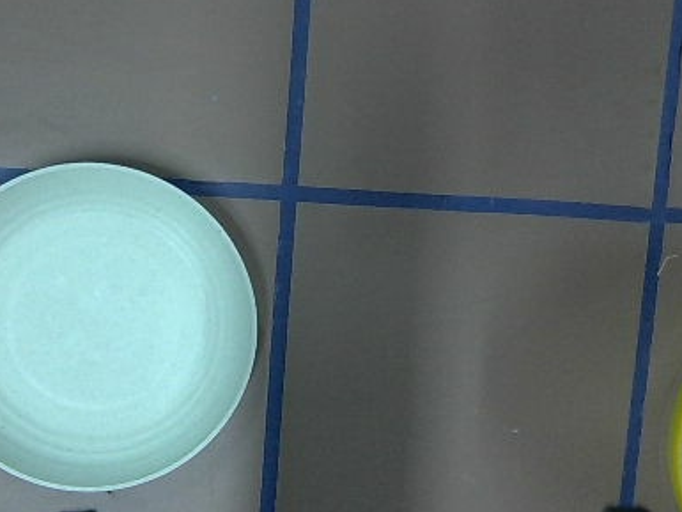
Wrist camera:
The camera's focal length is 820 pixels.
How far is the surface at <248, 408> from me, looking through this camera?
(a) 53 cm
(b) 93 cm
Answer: a
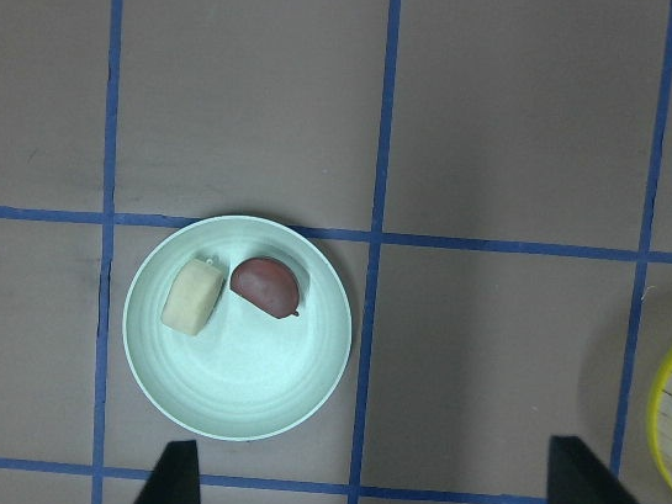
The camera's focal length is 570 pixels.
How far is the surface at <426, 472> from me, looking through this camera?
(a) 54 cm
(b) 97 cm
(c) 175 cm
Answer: a
